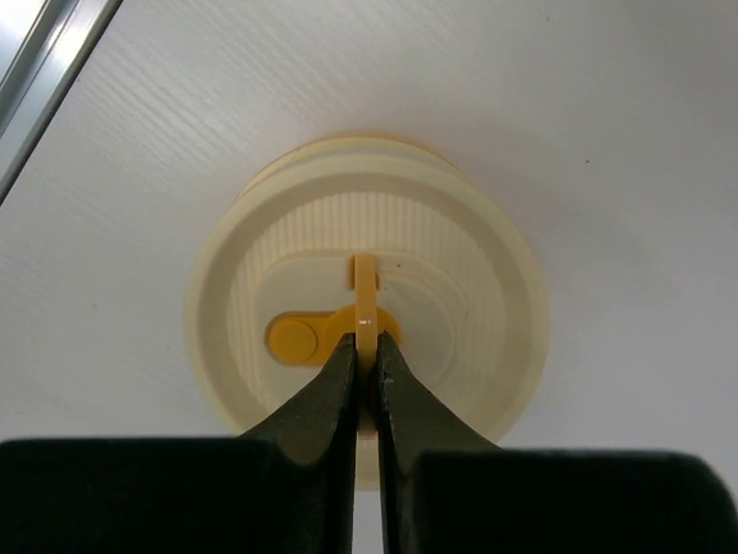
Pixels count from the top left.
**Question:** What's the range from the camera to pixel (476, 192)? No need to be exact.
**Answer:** 0.14 m

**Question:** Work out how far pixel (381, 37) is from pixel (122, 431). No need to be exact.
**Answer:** 0.24 m

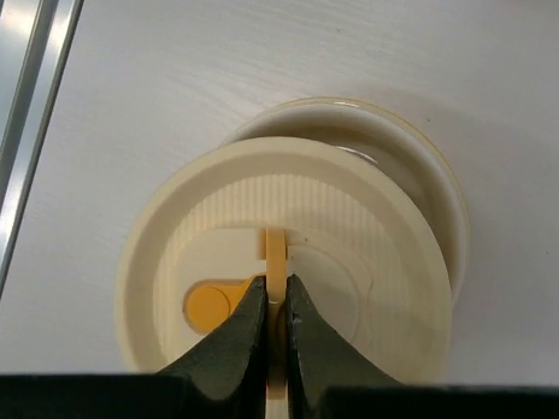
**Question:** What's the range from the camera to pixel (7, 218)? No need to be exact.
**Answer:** 0.26 m

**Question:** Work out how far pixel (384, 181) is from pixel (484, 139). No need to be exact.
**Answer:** 0.10 m

